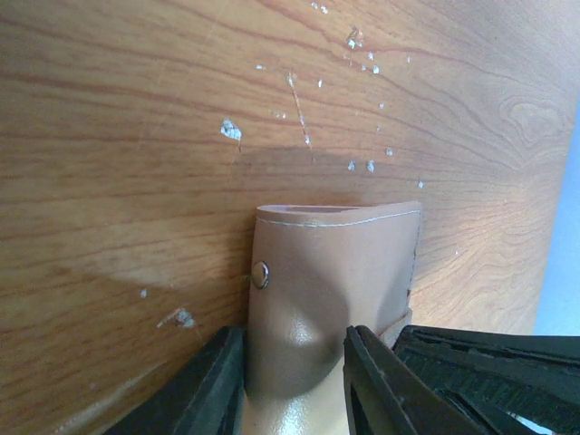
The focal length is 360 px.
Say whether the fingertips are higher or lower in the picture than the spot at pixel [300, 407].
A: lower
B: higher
B

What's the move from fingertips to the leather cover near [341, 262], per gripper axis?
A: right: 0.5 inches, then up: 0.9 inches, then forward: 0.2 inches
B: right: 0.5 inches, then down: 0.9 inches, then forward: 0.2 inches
A

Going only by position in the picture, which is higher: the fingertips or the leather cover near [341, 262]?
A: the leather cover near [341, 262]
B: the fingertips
A

